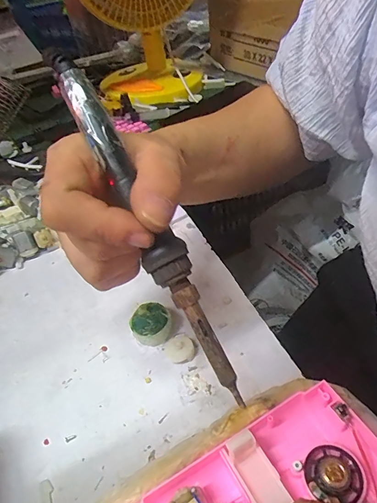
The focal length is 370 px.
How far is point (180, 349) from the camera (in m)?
0.284
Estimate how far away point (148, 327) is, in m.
0.291
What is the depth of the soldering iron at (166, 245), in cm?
17.3
